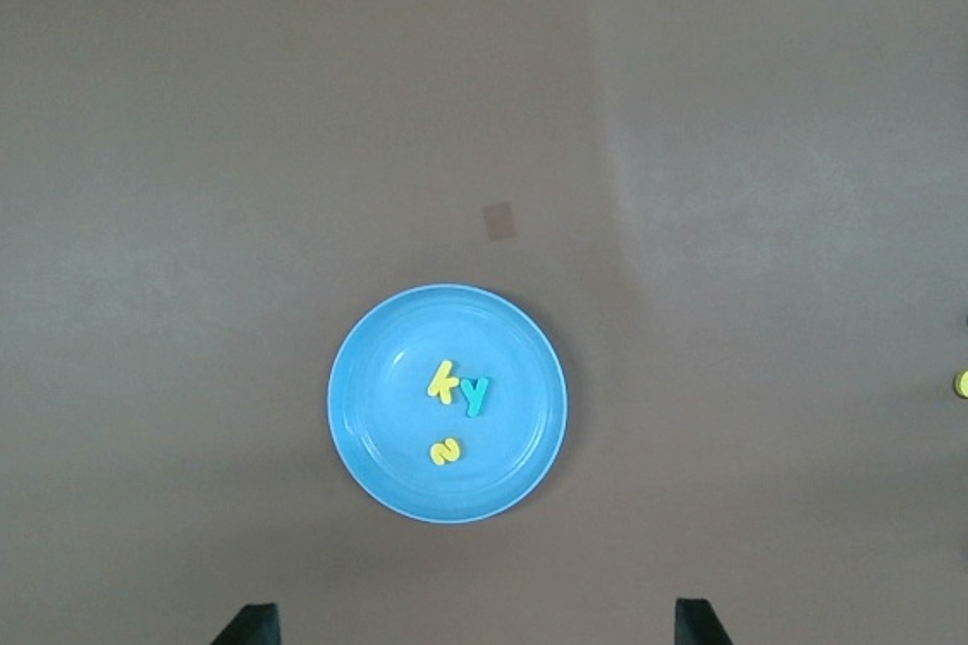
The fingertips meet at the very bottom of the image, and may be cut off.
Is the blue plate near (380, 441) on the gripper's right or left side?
Left
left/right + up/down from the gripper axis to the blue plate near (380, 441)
Left: 11.2 cm, down: 4.1 cm
